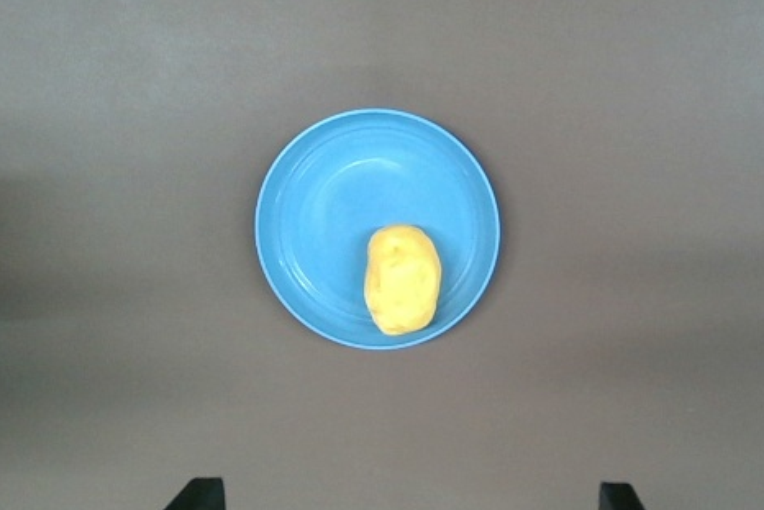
### Need the potato's length. I need it in millimeters.
87 mm

### How wide is the potato from the gripper's point of view (millimeters)?
60 mm

### What's the actual width across the blue plate (millimeters)?
200 mm

### If I'm looking through this camera, how far away is the potato (millimeters)?
498 mm

